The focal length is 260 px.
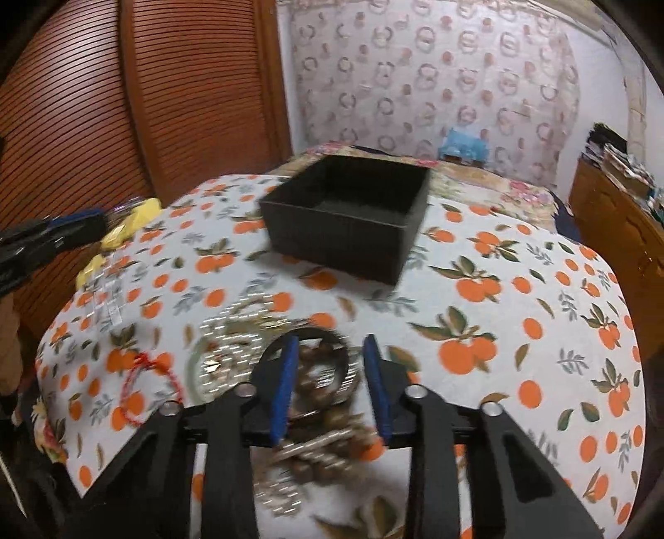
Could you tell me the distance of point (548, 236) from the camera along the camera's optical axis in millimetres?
229

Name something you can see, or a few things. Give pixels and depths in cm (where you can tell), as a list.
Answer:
- black box (348, 215)
- red cord bracelet (149, 382)
- orange-patterned bed cover (518, 299): 17.5 cm

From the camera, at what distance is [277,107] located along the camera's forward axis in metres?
1.19

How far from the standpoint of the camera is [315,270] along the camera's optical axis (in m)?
0.22

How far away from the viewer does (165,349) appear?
0.563 feet

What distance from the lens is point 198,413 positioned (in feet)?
0.22

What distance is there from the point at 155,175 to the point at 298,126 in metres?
1.73

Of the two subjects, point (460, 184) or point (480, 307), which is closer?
point (480, 307)

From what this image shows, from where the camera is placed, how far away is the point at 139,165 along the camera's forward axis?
2.111ft

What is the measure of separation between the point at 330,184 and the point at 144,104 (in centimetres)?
81.5

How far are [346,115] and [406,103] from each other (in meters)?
0.52

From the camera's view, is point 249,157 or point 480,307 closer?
point 480,307

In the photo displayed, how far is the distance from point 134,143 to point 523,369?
1.07 metres

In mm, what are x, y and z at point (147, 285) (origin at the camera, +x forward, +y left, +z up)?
(230, 202, -6)

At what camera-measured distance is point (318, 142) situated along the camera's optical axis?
82.35 inches

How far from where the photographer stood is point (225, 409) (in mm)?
66

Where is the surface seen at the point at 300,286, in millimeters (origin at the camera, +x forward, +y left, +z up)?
(210, 25, -5)

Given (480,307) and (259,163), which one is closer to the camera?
(480,307)
